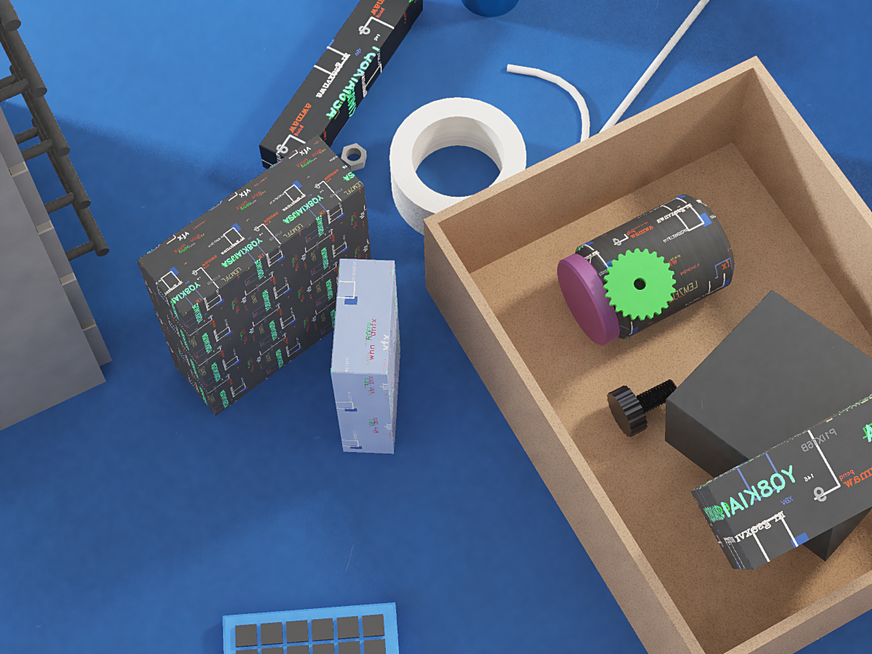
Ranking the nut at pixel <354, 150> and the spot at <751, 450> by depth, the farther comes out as the nut at pixel <354, 150>.
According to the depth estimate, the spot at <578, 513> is 134 cm from the camera.
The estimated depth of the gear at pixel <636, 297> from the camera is 137 cm.
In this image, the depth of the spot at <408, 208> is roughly 147 cm.
